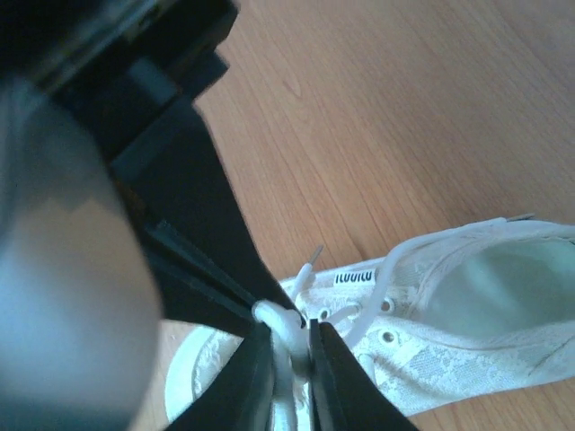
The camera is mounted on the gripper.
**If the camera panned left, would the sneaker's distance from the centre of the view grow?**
yes

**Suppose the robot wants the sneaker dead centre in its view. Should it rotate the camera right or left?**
right

